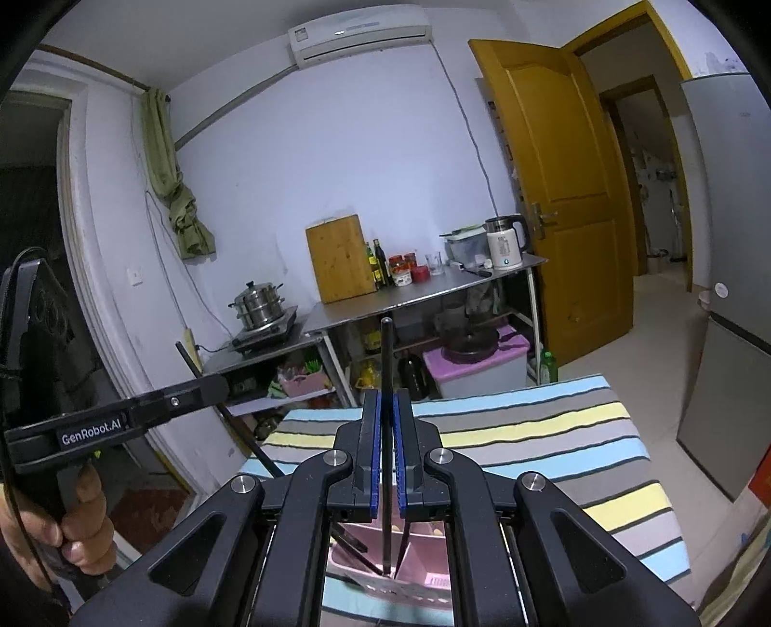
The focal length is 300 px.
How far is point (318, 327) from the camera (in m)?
1.269
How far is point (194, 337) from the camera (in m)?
1.361
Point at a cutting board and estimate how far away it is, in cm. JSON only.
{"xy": [340, 263], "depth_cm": 158.5}
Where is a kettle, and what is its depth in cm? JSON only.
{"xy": [504, 241], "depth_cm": 120.8}
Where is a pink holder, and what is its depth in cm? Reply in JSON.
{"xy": [434, 577], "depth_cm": 24.4}
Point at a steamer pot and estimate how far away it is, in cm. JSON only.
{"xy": [260, 304], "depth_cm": 135.7}
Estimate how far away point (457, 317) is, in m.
1.608
